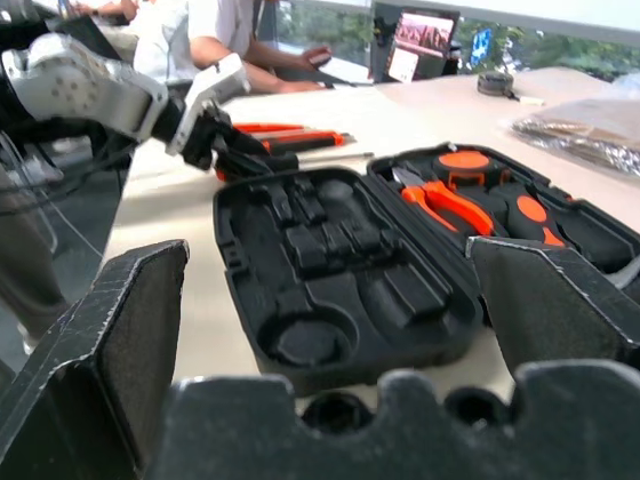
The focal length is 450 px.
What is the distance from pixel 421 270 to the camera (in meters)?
0.322

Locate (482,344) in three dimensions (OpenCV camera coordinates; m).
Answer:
(0.101, 0.065, 0.285)

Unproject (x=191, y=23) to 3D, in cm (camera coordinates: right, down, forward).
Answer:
(-31.8, -53.6, 109.7)

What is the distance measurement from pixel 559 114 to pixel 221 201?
1.480 ft

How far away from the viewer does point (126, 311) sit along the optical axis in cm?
6.4

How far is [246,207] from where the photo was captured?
16.50 inches

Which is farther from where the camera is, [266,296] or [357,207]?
[357,207]

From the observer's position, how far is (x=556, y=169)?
51.7 centimetres

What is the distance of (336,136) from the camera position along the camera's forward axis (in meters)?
0.586

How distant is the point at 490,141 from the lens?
59.3cm

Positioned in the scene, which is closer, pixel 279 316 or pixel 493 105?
pixel 279 316

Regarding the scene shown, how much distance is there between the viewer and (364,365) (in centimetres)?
25.0

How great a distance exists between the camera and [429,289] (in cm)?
30.6

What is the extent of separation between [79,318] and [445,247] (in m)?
0.300

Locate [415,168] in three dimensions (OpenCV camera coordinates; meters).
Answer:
(0.094, -0.071, 0.455)

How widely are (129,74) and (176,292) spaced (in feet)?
1.205

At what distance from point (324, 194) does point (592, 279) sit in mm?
367

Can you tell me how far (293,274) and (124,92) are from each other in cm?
22.3

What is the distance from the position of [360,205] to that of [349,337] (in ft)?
0.533

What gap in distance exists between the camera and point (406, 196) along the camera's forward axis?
0.402 m

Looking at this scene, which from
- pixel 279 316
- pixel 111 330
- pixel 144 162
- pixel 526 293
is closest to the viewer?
pixel 111 330

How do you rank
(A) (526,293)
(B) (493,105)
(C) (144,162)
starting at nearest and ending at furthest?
(A) (526,293) → (C) (144,162) → (B) (493,105)

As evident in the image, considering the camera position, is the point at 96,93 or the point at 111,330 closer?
the point at 111,330
